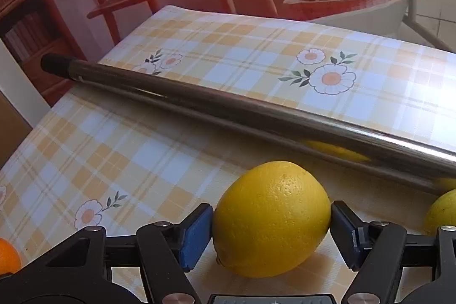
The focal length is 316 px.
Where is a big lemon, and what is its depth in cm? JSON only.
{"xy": [270, 217], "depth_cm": 11.9}
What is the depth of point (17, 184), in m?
0.261
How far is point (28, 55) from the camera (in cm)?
66.0
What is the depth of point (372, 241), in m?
0.096
